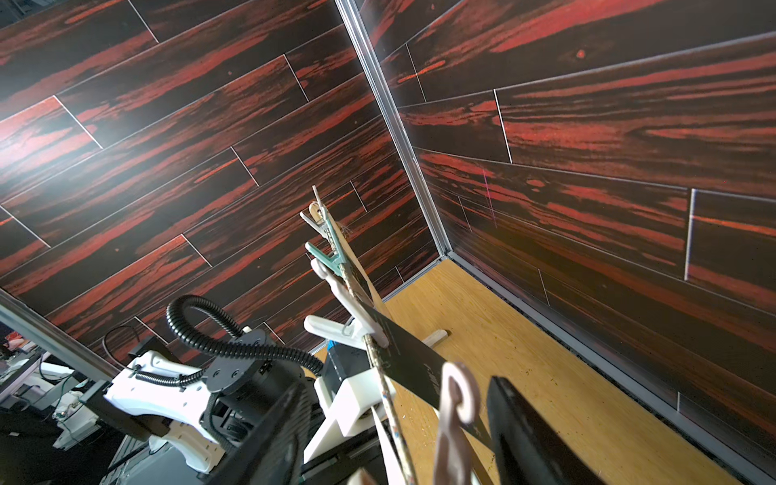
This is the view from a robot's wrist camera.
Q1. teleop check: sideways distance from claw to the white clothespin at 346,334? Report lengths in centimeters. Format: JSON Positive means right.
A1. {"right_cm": -3.3}

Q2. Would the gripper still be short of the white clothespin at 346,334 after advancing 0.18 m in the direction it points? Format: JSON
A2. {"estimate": false}

